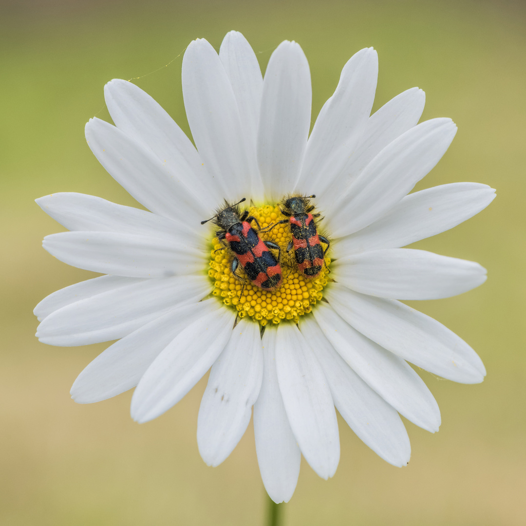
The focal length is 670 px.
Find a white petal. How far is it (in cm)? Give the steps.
Position in the image: (274, 430)
Edges: (267, 328), (281, 501)
Apparent span = √((281 − 267)² + (501 − 328)²) = 174 px
True span ≈ 2.0 cm
Depth = focal length × true span / apparent span = 670 × 2.0 / 174 = 7.7 cm
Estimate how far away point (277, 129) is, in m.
0.077
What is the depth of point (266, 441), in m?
0.077
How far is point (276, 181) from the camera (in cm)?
8.4
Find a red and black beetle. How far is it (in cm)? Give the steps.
Position in the image: (248, 247)
Edges: (222, 208), (275, 288)
Apparent span = √((275 − 222)² + (288 − 208)²) = 96 px
True span ≈ 1.2 cm
Depth = focal length × true span / apparent span = 670 × 1.2 / 96 = 8.4 cm
